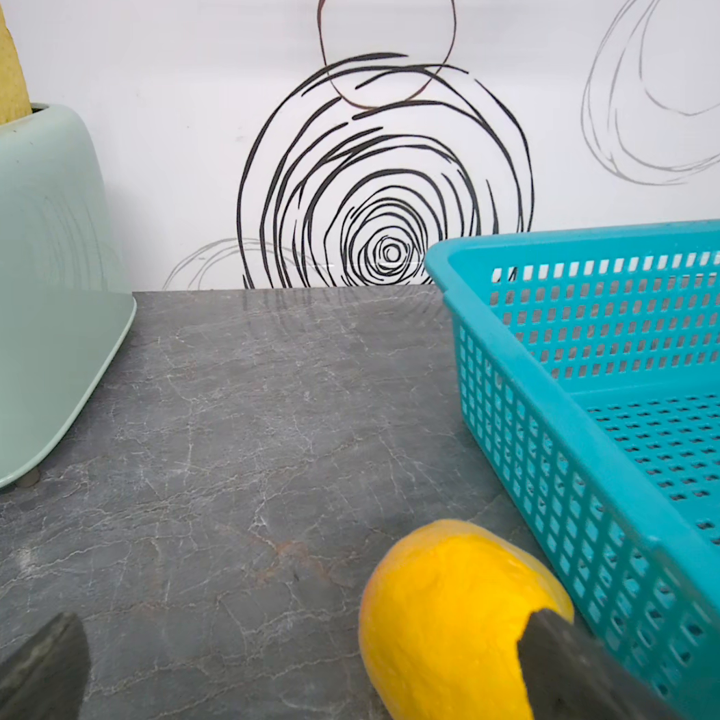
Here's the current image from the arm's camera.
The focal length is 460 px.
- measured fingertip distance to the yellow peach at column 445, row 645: 0.068 meters
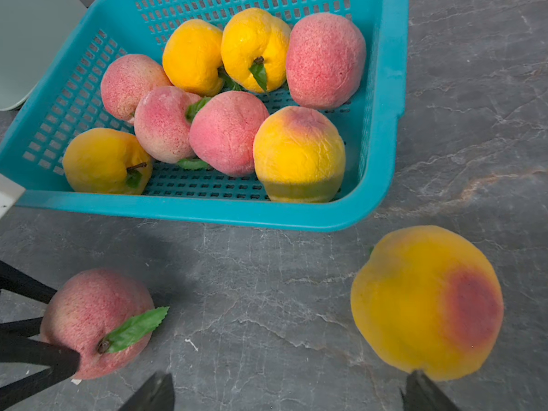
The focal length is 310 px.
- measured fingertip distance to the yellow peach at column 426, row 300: 0.085 meters
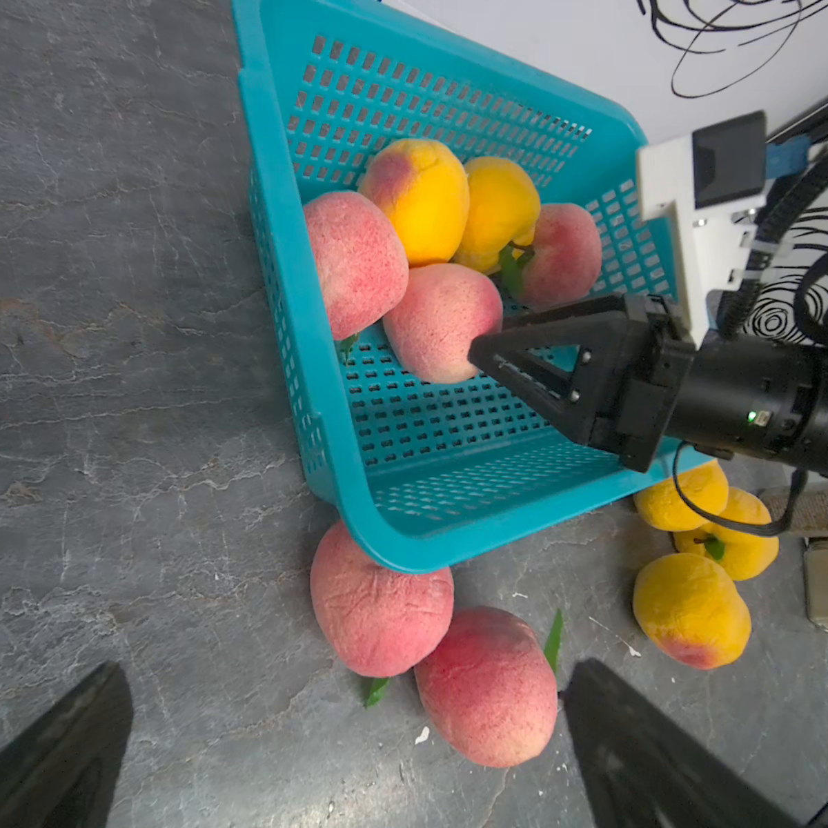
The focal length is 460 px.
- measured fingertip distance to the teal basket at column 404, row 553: 0.082 meters
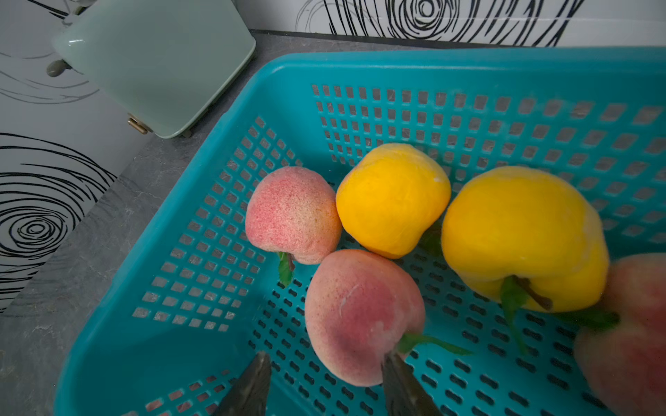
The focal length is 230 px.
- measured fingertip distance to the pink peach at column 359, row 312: 0.033 meters
